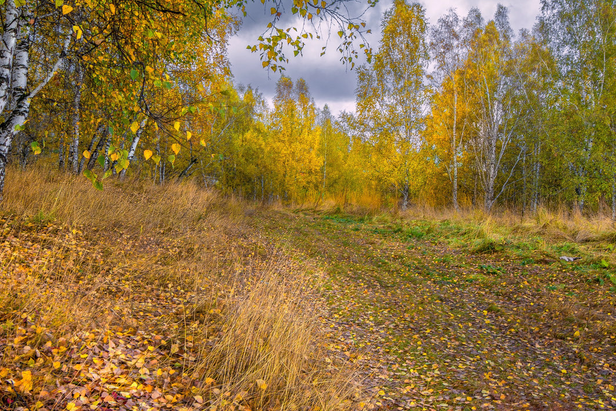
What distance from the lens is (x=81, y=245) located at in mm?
6659

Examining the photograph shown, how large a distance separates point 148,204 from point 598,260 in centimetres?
942

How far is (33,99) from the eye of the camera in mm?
13245

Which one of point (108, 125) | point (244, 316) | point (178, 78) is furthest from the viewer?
point (178, 78)

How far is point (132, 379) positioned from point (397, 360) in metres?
2.87

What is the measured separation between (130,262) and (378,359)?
11.4 feet

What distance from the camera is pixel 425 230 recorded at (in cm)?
1398

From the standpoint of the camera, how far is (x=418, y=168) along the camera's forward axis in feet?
71.3

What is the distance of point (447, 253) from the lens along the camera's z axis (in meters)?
10.6

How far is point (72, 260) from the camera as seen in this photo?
593 cm

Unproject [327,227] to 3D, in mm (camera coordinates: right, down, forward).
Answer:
(802, 626, 16534)

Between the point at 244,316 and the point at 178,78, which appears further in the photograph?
the point at 178,78

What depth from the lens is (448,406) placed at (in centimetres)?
447

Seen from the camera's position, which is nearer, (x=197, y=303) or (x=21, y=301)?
(x=21, y=301)

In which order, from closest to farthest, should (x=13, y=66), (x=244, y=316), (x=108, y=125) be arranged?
(x=108, y=125), (x=244, y=316), (x=13, y=66)

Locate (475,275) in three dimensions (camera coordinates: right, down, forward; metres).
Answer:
(3.20, 1.23, 8.64)

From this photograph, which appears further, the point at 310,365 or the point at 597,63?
the point at 597,63

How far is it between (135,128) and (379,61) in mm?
19315

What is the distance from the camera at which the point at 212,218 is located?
12.3 m

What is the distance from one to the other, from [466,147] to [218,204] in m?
13.0

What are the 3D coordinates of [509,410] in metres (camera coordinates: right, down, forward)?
(1.88, 1.83, 4.37)

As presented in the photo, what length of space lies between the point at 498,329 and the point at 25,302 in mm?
5388

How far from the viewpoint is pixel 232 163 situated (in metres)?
37.2
